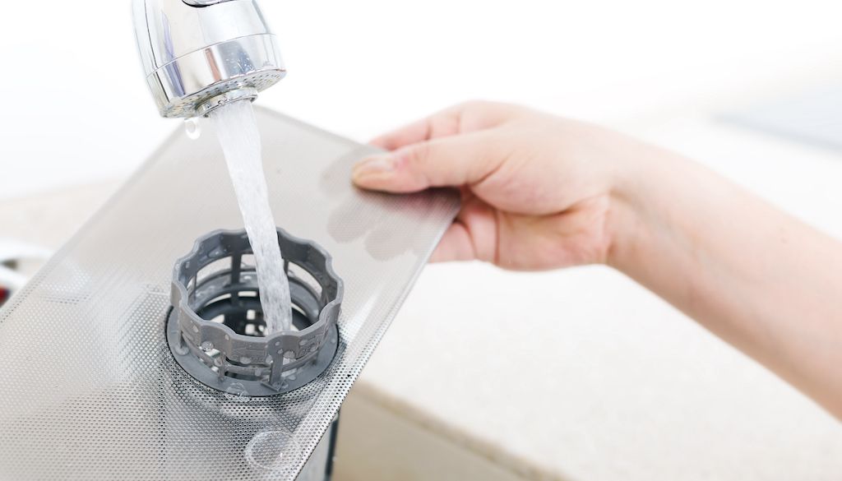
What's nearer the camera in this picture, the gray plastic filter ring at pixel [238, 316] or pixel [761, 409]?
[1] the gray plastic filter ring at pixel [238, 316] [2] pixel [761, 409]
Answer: 1
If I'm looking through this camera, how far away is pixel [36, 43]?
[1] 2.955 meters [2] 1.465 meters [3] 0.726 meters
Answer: 3
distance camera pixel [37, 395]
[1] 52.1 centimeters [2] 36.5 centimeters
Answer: 1
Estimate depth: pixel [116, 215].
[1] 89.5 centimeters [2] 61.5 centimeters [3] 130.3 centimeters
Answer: 2
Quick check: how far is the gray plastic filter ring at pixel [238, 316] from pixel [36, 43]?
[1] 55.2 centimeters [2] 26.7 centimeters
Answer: 2
